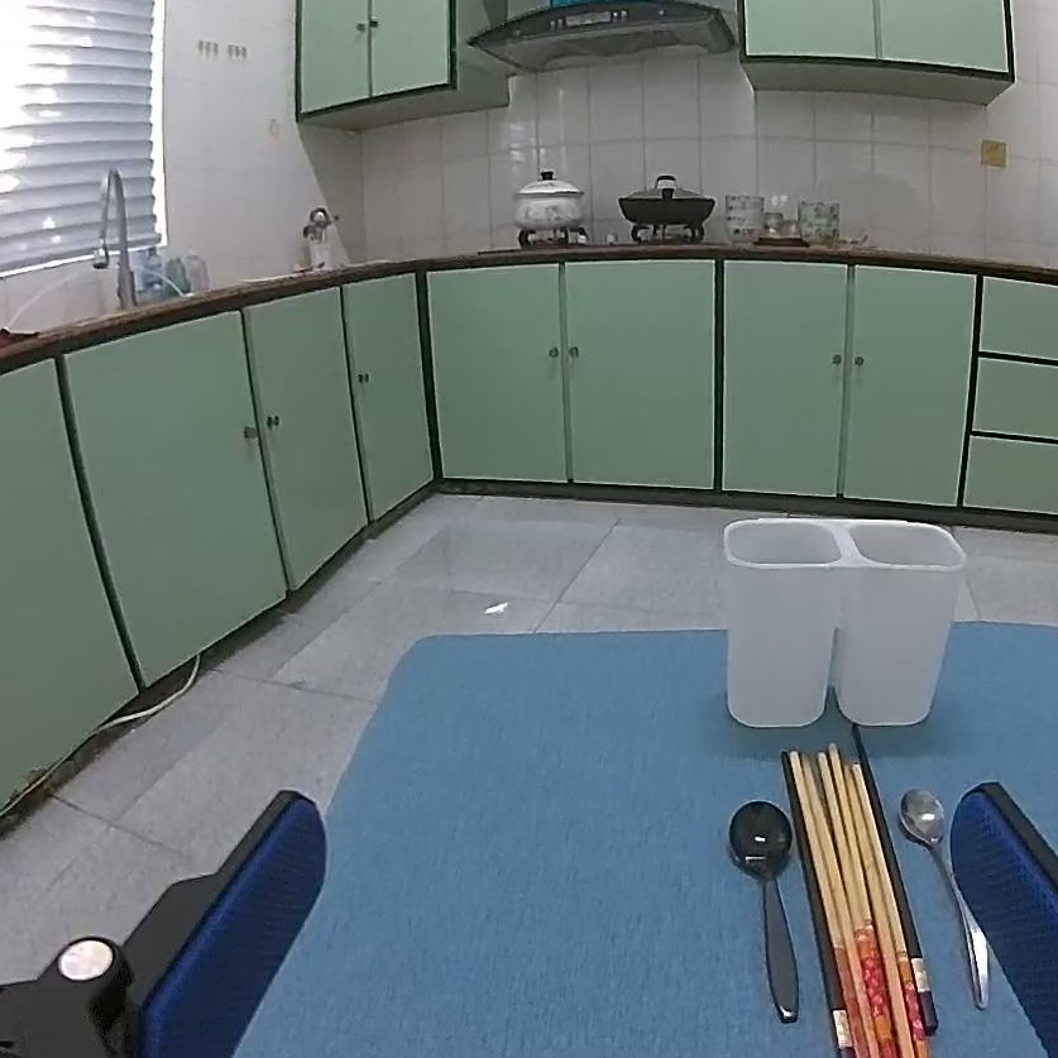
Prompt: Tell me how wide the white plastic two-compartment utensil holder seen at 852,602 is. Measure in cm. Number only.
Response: 14.3

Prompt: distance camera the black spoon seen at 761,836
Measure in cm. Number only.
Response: 40.2

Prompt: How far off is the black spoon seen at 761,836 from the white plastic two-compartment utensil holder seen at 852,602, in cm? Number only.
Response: 15.4

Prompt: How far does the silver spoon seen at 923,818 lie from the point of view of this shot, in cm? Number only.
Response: 40.9

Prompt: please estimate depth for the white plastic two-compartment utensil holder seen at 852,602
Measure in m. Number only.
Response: 0.465

